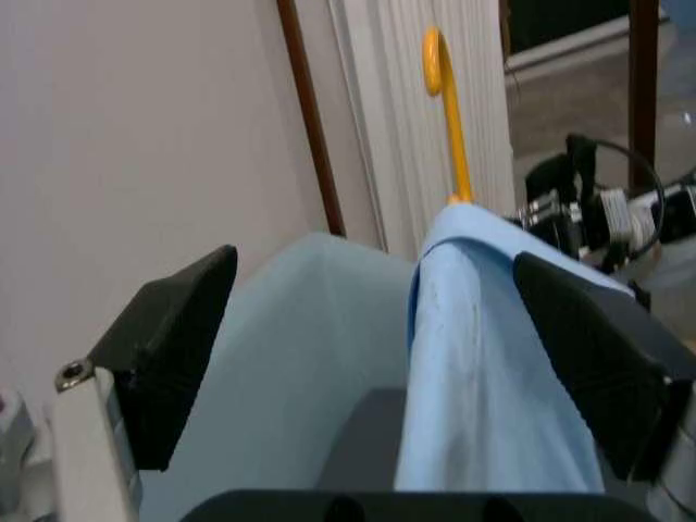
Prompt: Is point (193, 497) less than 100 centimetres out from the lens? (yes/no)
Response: Yes.

